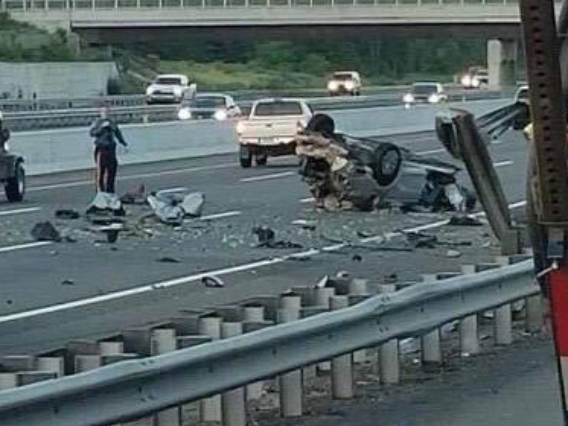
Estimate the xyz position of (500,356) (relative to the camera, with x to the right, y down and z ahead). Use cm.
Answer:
(169, 113, 1687)

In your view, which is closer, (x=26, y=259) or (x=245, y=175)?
(x=26, y=259)

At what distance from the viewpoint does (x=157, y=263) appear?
88.6 feet

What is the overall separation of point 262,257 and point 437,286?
13.0 m

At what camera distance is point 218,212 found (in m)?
37.0

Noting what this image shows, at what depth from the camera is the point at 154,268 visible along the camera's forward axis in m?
26.3

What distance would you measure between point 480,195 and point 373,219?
28.9 m

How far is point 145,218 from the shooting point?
3508 centimetres

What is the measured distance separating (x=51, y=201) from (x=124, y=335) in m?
27.5

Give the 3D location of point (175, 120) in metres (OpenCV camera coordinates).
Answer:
(-3.13, -2.67, 62.24)

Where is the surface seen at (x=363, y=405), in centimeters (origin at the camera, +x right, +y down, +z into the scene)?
(52, 128, 1421)

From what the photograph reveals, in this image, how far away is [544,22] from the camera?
4936mm

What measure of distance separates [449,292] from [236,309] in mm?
2174

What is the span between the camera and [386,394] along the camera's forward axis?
1476 cm

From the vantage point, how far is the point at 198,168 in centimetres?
5281

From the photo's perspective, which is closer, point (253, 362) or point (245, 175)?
point (253, 362)

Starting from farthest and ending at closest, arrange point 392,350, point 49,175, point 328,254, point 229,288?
point 49,175
point 328,254
point 229,288
point 392,350

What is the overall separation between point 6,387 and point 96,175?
32.9 metres

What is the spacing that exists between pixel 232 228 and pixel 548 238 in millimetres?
28109

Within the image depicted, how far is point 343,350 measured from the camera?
1346 centimetres

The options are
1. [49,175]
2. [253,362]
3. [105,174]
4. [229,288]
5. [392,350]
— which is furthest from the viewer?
[49,175]

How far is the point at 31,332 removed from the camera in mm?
19273
